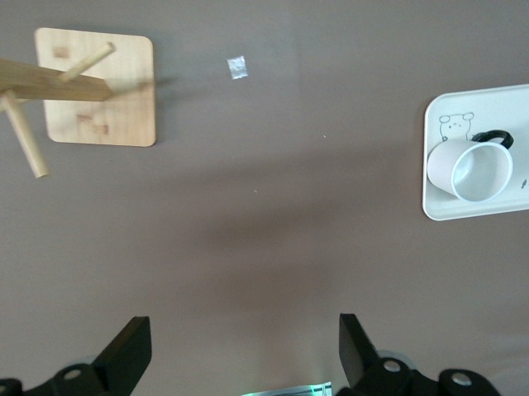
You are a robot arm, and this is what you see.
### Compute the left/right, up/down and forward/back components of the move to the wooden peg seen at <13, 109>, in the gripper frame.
left 21.2 cm / up 13.3 cm / forward 12.6 cm

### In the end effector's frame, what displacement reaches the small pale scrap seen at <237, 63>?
left 3.5 cm / up 24.3 cm / forward 34.5 cm

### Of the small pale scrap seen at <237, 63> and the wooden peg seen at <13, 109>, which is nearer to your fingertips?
wooden peg

